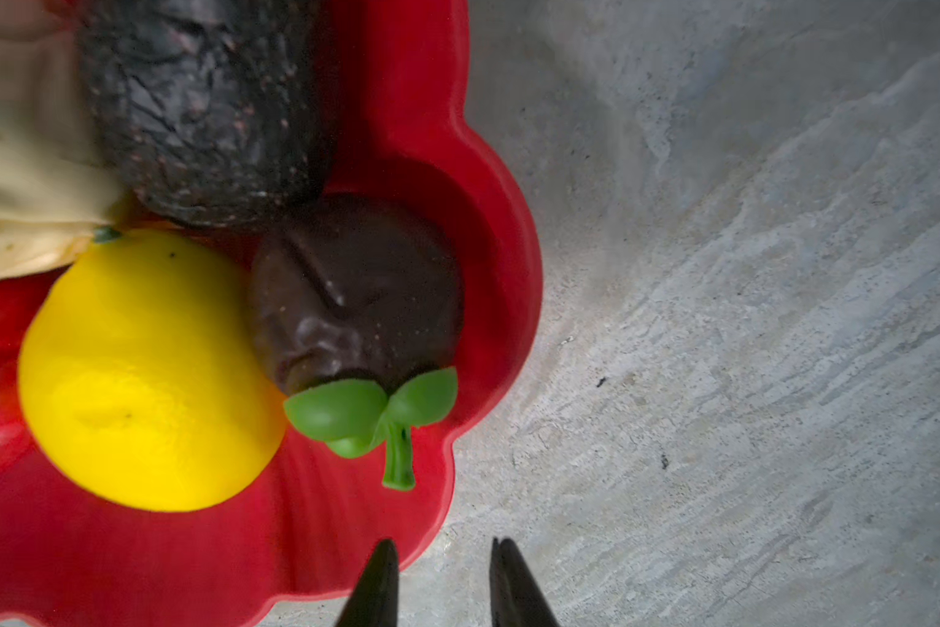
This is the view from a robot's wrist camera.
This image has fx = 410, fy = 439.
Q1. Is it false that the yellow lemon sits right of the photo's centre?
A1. Yes

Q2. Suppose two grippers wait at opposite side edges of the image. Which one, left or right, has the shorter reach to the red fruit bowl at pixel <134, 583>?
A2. Left

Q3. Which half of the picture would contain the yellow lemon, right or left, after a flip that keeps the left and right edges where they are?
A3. Left

